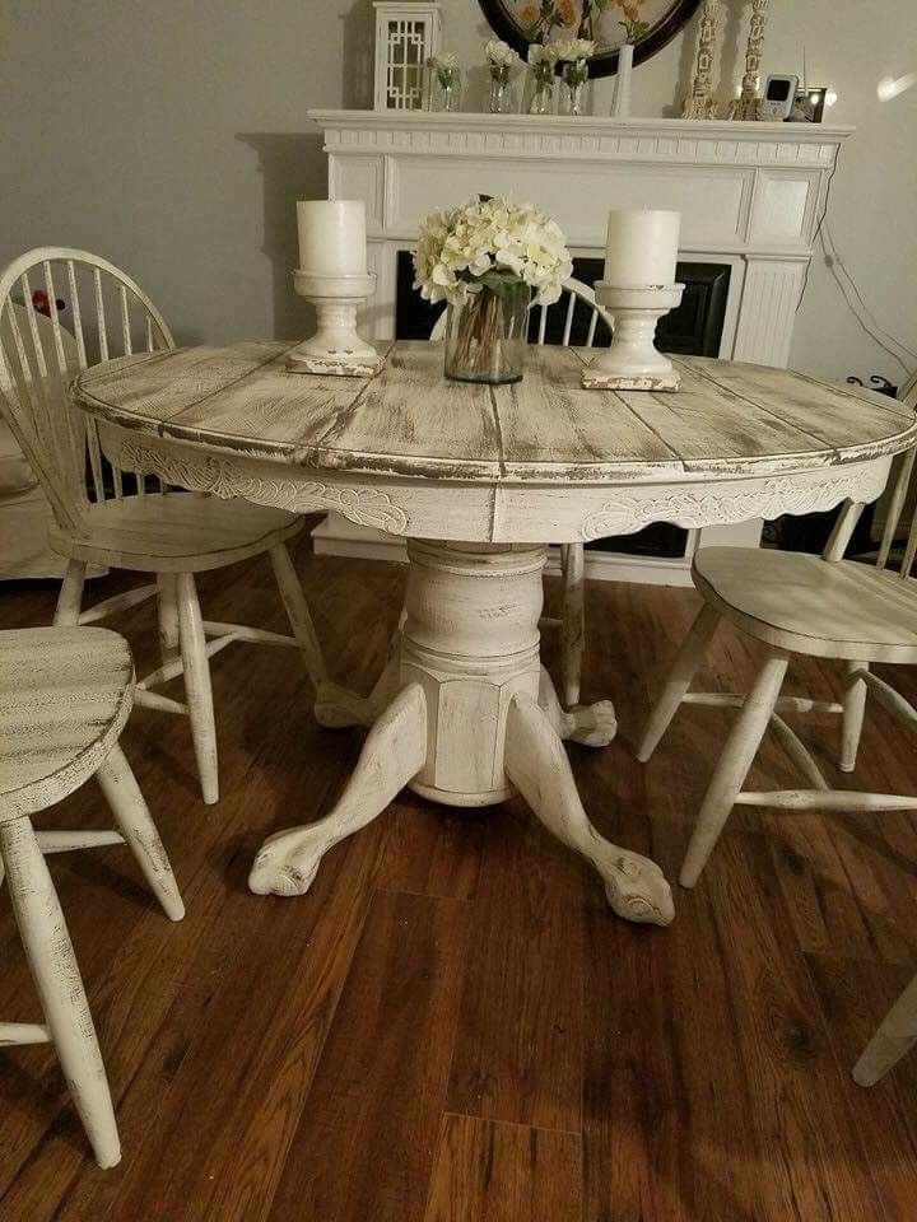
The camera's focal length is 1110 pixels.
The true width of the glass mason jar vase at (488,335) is 0.4 ft.
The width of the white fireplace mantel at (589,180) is 4.3 ft.
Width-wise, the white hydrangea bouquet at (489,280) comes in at 0.7 ft.
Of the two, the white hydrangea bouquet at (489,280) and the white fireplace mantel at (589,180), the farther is the white fireplace mantel.
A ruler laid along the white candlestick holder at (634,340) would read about 0.5 ft.
